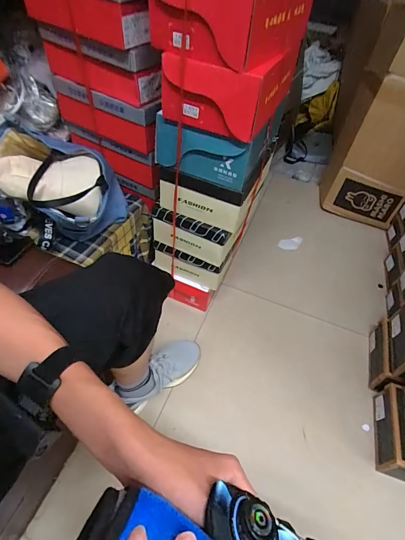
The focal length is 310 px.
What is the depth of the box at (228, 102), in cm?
62.2
